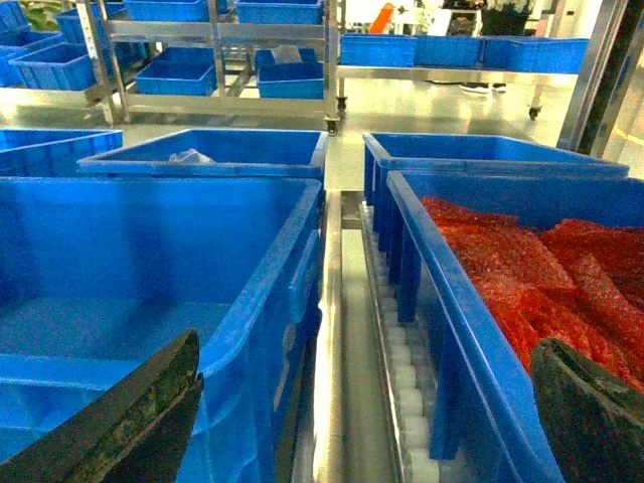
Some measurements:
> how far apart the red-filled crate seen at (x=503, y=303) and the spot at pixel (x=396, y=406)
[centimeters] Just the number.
13.9
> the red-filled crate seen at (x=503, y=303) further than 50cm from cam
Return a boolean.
false
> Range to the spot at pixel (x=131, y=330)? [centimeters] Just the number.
46.2
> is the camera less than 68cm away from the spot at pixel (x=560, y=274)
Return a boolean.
true
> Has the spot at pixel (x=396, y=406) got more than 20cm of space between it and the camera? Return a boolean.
true
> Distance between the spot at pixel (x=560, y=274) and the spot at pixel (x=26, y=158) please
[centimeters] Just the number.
85.3
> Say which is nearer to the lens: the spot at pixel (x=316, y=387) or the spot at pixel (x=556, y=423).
spot at pixel (x=556, y=423)
